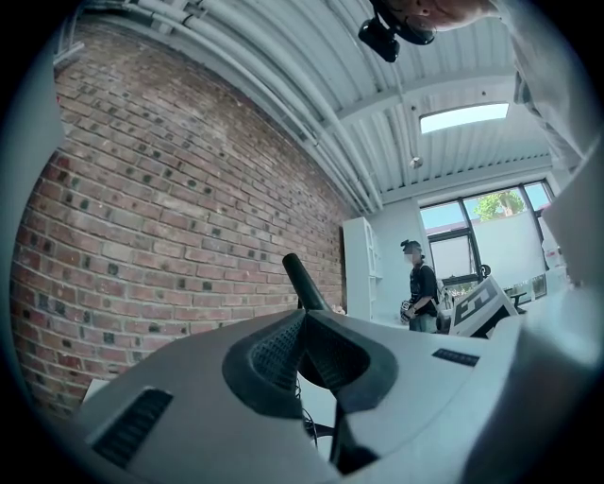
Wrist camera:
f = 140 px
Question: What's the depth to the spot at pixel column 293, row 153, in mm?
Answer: 1211

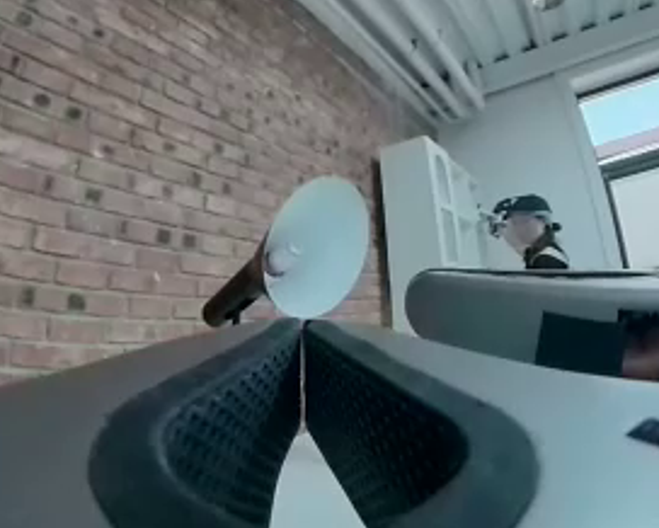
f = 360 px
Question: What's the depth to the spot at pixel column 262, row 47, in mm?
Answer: 1212

